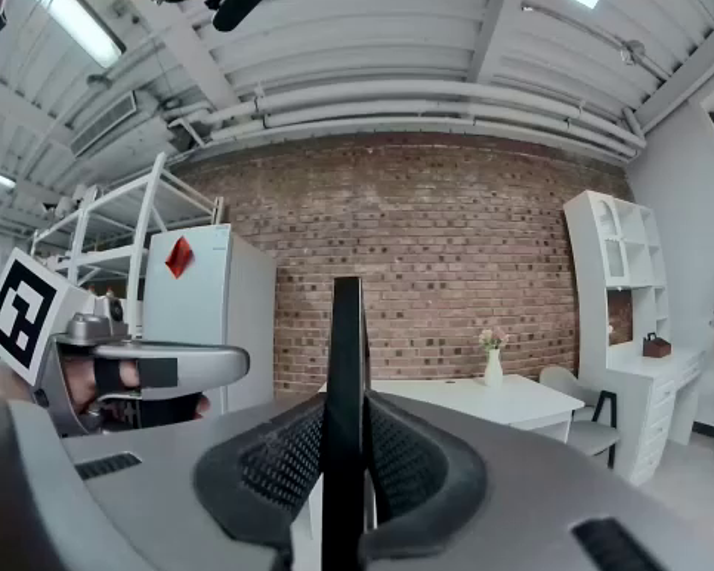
(1) Depth reading at pixel (512, 377) in m? Number only.
Solution: 1.22
(2) Estimate depth: pixel (472, 332). Measure in m. Number only.
Solution: 1.37
(3) How far off is pixel (393, 182) from whoever took this picture in m? Number only.
Solution: 1.53
(4) From where the camera is, is pixel (157, 240) the more distant one compared to pixel (228, 188)? Answer yes or no.
Solution: No
(5) At what distance from the camera does pixel (333, 172) appear in m? Number only.
Solution: 1.58
(6) Tell me the distance between pixel (393, 182) and pixel (215, 160). Measure in m. Number only.
Solution: 1.67
